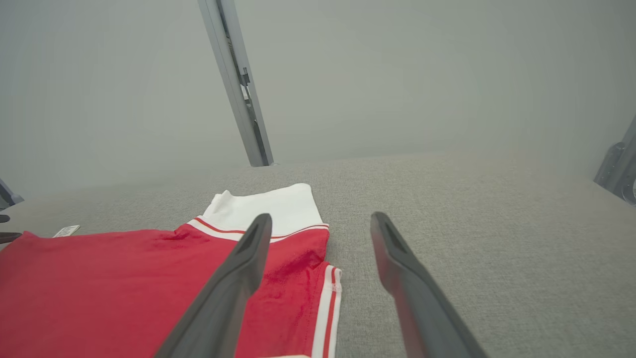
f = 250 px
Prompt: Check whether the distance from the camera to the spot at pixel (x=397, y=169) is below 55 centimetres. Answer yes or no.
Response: Yes.

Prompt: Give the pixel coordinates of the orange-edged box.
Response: No orange-edged box in this image.

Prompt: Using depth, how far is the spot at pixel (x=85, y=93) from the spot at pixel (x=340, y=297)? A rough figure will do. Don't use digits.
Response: Eighty-six centimetres.

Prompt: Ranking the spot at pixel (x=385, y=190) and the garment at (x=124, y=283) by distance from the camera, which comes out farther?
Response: The spot at pixel (x=385, y=190).

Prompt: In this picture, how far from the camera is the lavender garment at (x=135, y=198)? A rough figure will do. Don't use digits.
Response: Can't see any lavender garment.

